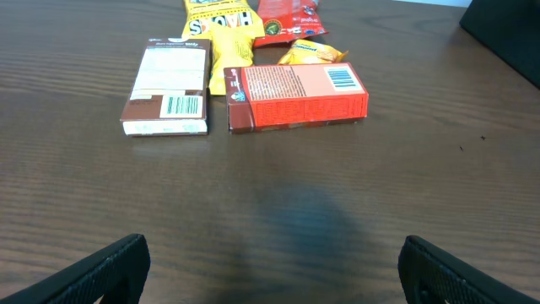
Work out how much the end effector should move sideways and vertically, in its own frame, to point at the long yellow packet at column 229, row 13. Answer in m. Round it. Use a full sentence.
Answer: To line the gripper up with the long yellow packet at column 229, row 13 in its own frame, it should move 0.06 metres to the left and 0.08 metres up.
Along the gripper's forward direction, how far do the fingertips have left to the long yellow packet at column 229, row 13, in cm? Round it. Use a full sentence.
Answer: The remaining forward travel before the fingers are even with the long yellow packet at column 229, row 13 is 36 centimetres.
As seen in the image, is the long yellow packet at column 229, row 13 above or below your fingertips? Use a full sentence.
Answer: In the image, the long yellow packet at column 229, row 13 is above the fingertips.
